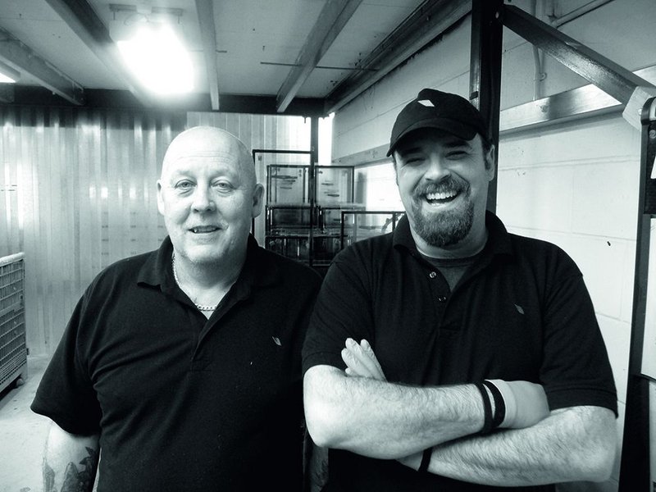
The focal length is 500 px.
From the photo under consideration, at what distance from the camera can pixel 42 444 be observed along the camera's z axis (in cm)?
356

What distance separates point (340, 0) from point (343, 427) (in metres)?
1.83

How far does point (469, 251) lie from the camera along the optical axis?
1.31 m

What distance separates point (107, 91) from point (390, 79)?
3100 millimetres

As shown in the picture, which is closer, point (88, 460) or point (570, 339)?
point (570, 339)

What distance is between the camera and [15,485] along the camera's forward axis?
3041 mm

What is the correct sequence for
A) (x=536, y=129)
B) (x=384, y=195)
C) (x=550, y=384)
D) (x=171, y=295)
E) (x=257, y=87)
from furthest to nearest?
(x=257, y=87)
(x=384, y=195)
(x=536, y=129)
(x=171, y=295)
(x=550, y=384)

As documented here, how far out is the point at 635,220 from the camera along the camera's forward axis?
5.24 feet

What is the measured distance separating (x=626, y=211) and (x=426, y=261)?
2.62 feet

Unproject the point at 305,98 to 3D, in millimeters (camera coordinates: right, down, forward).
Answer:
(-245, -1598, 5438)

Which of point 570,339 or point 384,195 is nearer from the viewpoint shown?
point 570,339

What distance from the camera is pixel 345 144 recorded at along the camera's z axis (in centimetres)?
503

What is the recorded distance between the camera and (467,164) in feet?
4.25

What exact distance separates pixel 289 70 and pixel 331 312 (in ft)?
11.4

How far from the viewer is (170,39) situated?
9.85 ft

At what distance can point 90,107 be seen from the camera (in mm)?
5211

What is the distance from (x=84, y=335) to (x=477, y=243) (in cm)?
111

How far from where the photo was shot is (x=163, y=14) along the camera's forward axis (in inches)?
114

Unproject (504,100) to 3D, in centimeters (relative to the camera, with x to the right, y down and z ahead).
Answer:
(81, -67, 231)

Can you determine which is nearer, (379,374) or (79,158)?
(379,374)

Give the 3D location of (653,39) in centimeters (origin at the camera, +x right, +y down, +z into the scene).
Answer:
(99, -63, 152)

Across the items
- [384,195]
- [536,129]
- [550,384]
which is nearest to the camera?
[550,384]

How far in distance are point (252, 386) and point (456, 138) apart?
0.83 meters
